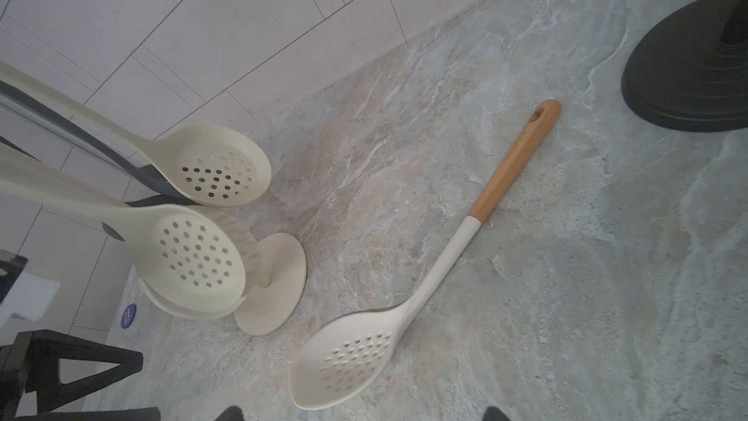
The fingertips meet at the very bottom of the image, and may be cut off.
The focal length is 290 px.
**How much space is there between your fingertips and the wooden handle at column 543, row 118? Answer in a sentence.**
Measured at the fingertips, my distance to the wooden handle at column 543, row 118 is 29.8 centimetres.

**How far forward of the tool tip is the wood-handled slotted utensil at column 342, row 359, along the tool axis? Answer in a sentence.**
The forward offset of the wood-handled slotted utensil at column 342, row 359 from the gripper's fingertips along the gripper's axis is 15.2 centimetres.

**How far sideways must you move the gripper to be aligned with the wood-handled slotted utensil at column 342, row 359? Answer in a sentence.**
The lateral move that lines the hand up with the wood-handled slotted utensil at column 342, row 359 is 1.9 centimetres to the left.

